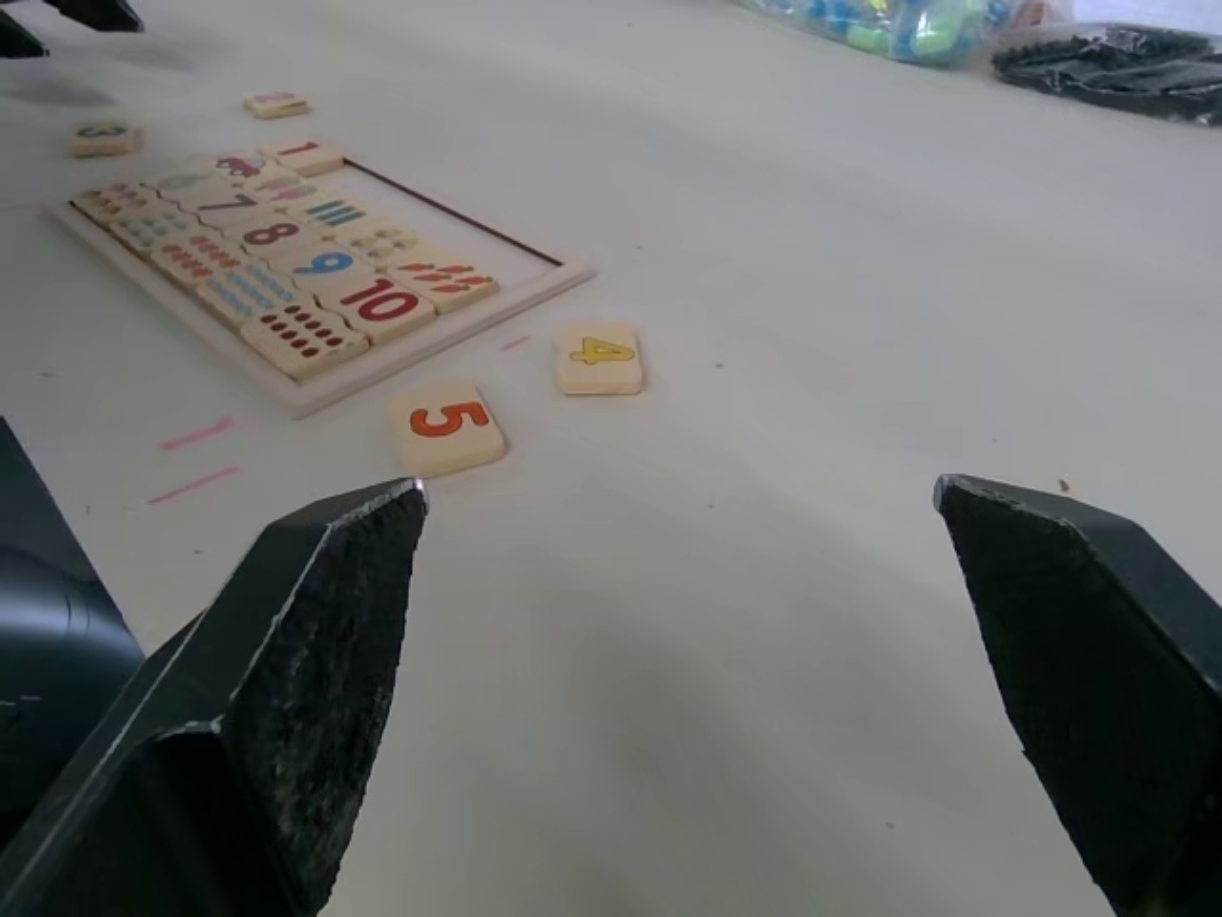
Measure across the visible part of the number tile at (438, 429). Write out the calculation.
True span ~ 2.6 cm
Edges: (400, 440), (490, 416)
Span in the image = sqrt((490 - 400)**2 + (440 - 416)**2) = 93 px
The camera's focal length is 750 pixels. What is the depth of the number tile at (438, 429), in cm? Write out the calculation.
Depth = focal length * true span / span in the image = 750 * 2.6 / 93 = 21.0 cm
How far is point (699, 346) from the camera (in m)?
0.253
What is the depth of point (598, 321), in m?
0.261
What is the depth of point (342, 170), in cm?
35.4
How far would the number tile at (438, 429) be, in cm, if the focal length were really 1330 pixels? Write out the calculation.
Depth = focal length * true span / span in the image = 1330 * 2.6 / 93 = 37.2 cm
